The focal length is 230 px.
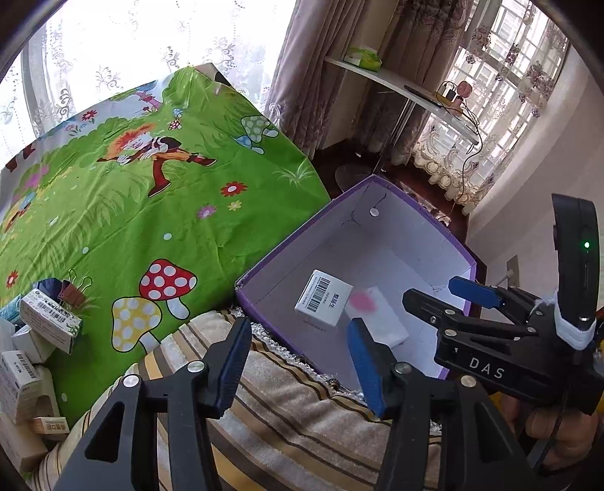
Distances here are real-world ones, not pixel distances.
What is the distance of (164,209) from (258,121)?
204 millimetres

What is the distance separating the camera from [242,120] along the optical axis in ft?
1.07

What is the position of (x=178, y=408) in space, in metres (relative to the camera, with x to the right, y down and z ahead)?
(-0.036, 0.044, 0.053)

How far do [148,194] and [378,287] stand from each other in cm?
38.4

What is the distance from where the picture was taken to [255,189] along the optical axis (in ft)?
0.98

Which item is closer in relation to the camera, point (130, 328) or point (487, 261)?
point (130, 328)

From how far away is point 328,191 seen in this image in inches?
48.77

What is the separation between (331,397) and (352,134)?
1.72m

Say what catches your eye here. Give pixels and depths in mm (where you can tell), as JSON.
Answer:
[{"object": "purple box", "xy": [287, 241], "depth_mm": 264}, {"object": "green cartoon cloth", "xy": [151, 212], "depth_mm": 247}, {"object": "pink blot", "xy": [362, 301]}, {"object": "barcode", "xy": [319, 294]}, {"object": "binder clip", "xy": [73, 292]}]

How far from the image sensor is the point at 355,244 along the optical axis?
0.42 metres

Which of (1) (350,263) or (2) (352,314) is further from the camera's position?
(1) (350,263)

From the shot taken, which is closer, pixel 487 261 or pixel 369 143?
pixel 487 261

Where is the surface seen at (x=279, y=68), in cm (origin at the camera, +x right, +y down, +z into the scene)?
(-7.6, -77.6, 69.7)

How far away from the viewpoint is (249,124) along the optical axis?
0.33 metres

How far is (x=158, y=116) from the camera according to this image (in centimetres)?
37.4

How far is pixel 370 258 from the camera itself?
41.2 cm

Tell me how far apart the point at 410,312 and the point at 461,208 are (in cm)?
167.5

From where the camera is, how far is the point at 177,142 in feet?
1.10
